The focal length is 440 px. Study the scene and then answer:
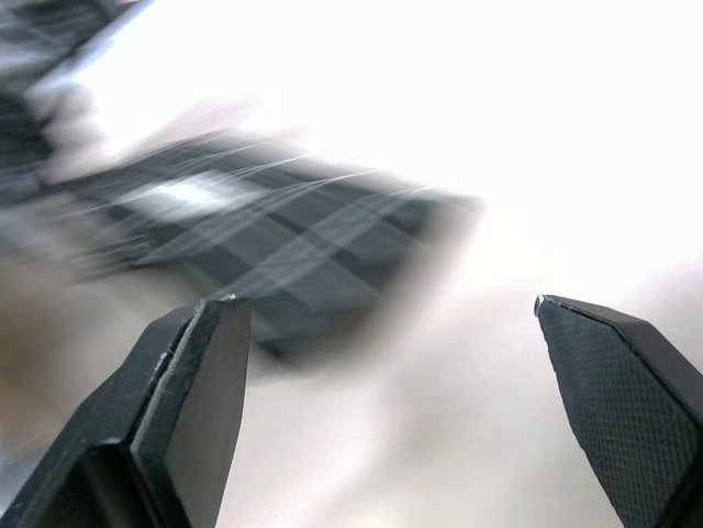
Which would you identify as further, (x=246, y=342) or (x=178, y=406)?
(x=246, y=342)

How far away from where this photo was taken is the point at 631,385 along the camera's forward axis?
6.9cm

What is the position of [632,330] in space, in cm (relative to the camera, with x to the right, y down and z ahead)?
(4.9, 1.2, 7.4)

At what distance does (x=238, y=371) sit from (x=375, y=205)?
14.4 centimetres

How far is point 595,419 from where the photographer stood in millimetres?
80

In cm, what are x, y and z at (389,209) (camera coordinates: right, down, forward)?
(2.1, -2.6, 21.5)

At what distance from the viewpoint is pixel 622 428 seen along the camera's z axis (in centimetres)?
7.1

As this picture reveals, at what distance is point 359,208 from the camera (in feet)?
0.718

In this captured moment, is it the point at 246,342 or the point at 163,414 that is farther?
the point at 246,342

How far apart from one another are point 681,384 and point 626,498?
22 millimetres

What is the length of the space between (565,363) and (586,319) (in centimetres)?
1.4

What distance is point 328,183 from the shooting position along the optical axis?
0.239 metres

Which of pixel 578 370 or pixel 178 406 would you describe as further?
pixel 578 370

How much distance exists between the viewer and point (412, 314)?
18.2 centimetres

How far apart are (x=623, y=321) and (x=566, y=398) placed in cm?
2.4

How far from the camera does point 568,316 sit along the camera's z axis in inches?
3.53

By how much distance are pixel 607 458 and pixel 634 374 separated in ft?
0.060

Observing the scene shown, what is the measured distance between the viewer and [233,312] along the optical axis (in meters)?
0.086

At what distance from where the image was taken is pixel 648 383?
6.5cm

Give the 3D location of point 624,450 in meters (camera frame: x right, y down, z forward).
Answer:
(0.046, 0.031, 0.071)
